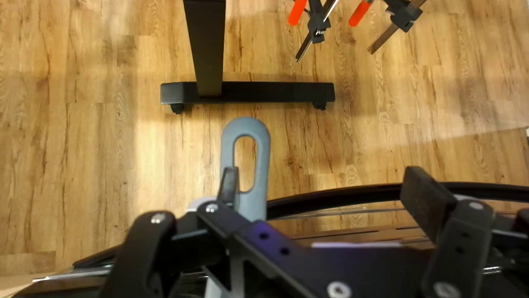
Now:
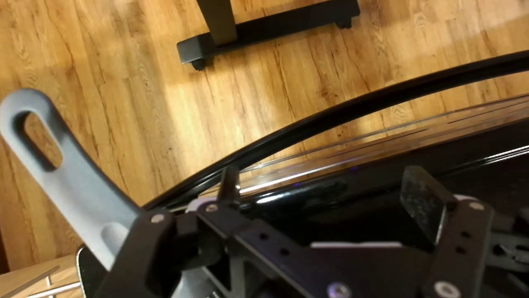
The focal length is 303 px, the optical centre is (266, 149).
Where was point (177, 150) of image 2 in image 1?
[132, 186]
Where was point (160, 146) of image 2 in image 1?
[115, 178]
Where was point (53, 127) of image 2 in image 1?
moved
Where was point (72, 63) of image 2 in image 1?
[47, 74]
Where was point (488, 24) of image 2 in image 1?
[439, 135]
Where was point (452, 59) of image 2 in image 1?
[406, 158]
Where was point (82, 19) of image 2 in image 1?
[73, 37]
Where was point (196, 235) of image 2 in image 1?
on the gripper
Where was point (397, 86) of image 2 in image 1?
[357, 189]
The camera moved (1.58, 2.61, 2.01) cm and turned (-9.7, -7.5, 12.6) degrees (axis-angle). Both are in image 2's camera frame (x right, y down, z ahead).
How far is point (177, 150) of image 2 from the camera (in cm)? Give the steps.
In image 1: (132, 186)
Lens distortion: small
Corrected for the turn = (132, 186) rotated by (9.7, 7.5, -12.6) degrees = (183, 157)
Parallax in y = 157 - 150 = 7 px, too small to triangulate
Estimated depth ≈ 114.5 cm
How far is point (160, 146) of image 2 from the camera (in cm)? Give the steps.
In image 1: (115, 178)
Lens distortion: small
Corrected for the turn = (115, 178) rotated by (9.7, 7.5, -12.6) degrees = (166, 153)
Parallax in y = 153 - 146 = 7 px, too small to triangulate
Estimated depth ≈ 114.4 cm
